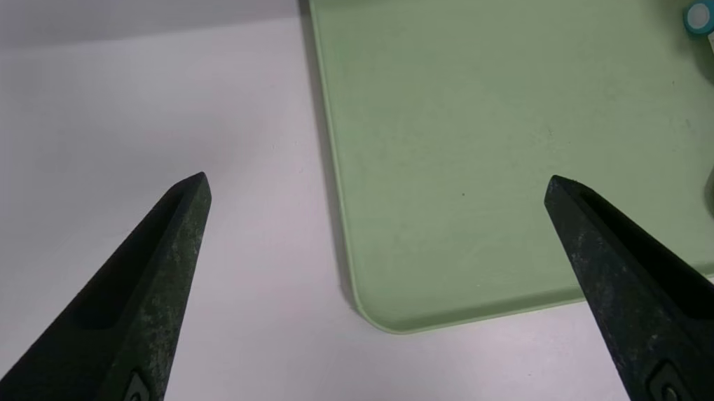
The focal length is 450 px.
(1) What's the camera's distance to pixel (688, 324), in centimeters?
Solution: 7.6 cm
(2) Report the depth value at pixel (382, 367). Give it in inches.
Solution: 12.4 in
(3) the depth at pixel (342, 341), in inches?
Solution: 12.3 in
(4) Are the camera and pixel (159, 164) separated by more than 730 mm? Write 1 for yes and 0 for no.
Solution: 0
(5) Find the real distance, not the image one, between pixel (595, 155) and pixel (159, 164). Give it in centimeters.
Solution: 31.2 cm
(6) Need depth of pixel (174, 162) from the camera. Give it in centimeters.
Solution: 30.4 cm
